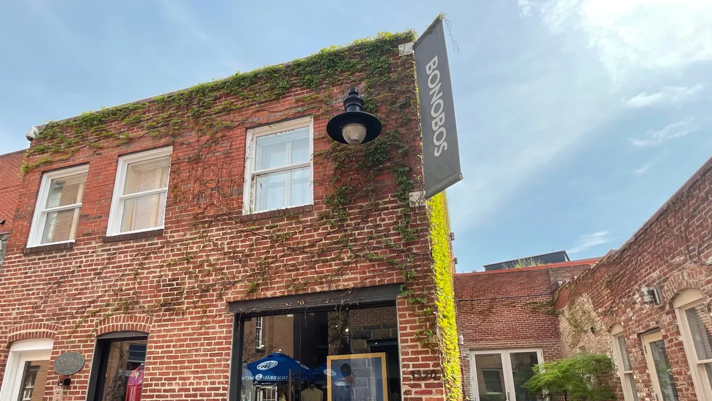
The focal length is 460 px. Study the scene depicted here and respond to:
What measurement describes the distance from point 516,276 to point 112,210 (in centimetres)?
1179

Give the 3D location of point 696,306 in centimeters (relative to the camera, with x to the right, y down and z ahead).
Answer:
(426, 133, 572)

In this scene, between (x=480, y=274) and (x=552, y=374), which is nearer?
(x=552, y=374)

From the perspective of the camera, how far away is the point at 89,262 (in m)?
7.29

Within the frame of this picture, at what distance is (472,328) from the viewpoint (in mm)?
14453

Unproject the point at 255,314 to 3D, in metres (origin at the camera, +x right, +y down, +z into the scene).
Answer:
(-1.37, 1.55, 6.21)

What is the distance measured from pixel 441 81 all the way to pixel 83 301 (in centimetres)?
628

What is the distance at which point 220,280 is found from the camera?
6.44 m

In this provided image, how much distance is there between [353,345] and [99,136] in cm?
600

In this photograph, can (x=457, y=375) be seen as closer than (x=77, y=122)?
Yes

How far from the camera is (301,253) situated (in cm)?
617

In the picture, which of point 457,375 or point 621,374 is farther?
point 621,374

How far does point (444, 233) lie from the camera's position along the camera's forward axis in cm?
739

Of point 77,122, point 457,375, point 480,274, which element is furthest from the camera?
point 480,274

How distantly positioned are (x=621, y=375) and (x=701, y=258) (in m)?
4.87

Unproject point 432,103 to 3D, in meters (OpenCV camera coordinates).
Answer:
(0.97, -1.23, 5.79)

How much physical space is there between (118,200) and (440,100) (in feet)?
18.4

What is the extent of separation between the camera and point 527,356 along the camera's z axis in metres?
13.9

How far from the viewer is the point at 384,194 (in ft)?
19.9

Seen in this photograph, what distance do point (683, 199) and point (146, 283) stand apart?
7.36 m

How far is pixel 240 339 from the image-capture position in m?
6.24

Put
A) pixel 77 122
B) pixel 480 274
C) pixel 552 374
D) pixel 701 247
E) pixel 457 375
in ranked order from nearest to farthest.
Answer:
pixel 701 247
pixel 457 375
pixel 77 122
pixel 552 374
pixel 480 274

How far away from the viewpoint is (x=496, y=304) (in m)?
14.4
